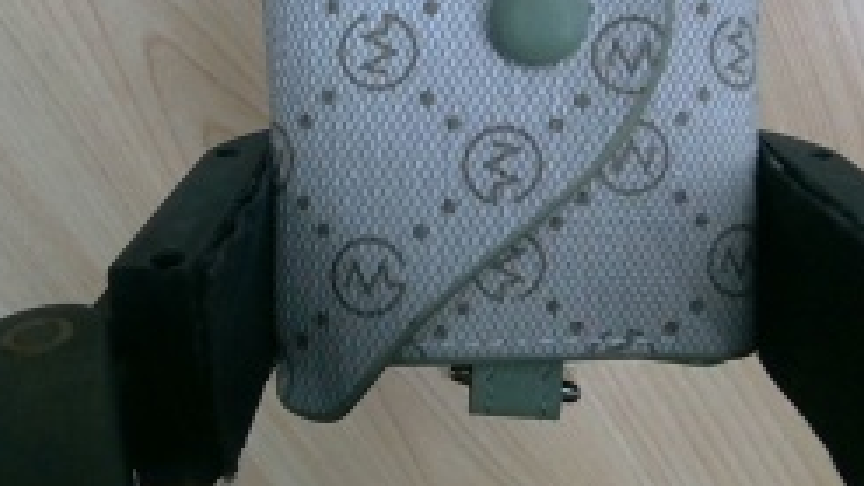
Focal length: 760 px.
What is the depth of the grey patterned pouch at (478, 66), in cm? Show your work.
Physical span: about 5.3 cm
Edges: (271, 66), (753, 66)
Apparent span = 753 - 271 = 482 px
Depth = focal length * physical span / apparent span = 760 * 5.3 / 482 = 8.4 cm
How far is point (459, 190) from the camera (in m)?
0.079
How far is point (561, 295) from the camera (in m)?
0.081
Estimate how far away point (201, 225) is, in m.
0.072
